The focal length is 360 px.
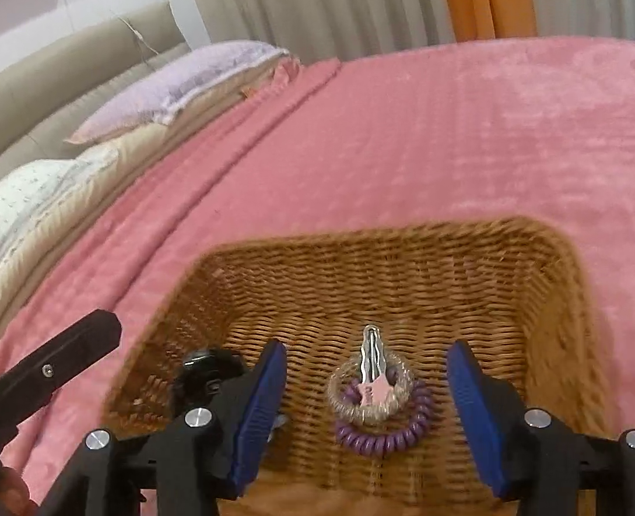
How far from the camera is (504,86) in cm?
54.5

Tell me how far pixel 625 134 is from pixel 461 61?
57.3 centimetres

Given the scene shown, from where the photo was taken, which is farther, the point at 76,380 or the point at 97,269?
the point at 97,269

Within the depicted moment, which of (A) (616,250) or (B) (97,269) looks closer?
(A) (616,250)

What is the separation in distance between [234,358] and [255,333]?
0.219 ft

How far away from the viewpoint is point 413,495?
0.149 meters

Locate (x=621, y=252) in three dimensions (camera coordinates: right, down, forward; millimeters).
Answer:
(233, -5, 205)

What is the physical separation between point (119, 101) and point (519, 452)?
109.5 centimetres

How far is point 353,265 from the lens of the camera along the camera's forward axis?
248 mm

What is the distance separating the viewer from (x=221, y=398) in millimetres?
90

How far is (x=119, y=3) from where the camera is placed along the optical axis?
4.011ft

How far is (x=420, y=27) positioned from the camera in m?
1.444

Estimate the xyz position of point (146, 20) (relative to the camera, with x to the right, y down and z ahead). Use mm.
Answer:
(-813, -1048, 1223)

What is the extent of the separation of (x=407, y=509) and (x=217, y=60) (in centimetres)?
117.4

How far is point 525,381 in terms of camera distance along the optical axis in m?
0.168

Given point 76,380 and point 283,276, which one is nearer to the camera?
point 283,276

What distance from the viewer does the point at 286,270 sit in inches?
10.91

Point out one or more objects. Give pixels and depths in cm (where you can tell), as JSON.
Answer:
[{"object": "rectangular woven wicker basket", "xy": [488, 256], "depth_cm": 20.2}, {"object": "pink star", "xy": [375, 361], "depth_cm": 18.9}, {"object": "purple spiral coil hair tie", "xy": [383, 441]}]
